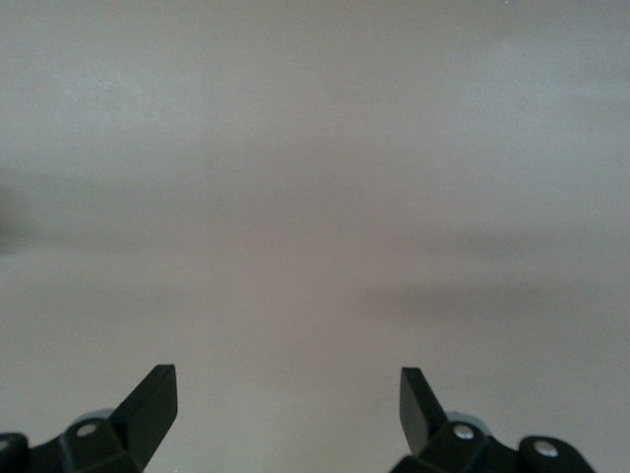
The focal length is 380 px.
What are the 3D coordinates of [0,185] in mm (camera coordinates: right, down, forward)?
(-405, -67, 483)

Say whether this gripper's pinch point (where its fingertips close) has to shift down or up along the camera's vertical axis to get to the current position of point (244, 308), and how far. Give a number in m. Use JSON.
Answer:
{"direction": "down", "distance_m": 0.036}

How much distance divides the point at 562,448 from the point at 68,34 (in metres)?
0.58

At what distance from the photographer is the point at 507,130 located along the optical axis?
46.3 cm

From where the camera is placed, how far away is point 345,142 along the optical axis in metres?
0.47

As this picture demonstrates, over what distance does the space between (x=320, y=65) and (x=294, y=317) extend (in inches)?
12.63

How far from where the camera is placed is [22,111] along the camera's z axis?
463 millimetres

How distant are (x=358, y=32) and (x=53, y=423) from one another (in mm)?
683

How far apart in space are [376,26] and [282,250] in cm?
29.2

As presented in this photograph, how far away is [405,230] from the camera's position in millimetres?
490

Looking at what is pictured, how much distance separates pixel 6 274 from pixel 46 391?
17.9cm

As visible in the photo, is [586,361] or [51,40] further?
[586,361]

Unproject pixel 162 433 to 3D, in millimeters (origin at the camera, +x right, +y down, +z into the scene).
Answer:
(-56, 70, 136)

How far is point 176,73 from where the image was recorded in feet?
1.48

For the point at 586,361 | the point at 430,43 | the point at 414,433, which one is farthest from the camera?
the point at 586,361

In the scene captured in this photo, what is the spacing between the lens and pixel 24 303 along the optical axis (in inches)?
20.31

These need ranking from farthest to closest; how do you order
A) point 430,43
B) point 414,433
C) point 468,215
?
point 468,215 > point 430,43 > point 414,433

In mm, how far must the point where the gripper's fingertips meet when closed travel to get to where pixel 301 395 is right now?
412

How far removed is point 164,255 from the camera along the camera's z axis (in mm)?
500

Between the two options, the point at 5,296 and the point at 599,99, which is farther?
the point at 5,296

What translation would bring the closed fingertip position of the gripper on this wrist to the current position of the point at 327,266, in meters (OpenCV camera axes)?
(0.024, -0.022, 0.336)

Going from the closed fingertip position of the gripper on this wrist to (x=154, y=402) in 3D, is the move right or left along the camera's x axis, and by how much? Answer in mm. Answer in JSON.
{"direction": "left", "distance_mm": 45}

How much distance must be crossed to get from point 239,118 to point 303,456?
1.599 feet

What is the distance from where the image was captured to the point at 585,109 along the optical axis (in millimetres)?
457

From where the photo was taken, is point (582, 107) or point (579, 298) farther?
point (579, 298)

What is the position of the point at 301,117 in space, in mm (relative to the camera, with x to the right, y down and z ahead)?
(-19, -146, 462)

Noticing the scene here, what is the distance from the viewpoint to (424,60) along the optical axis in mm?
447
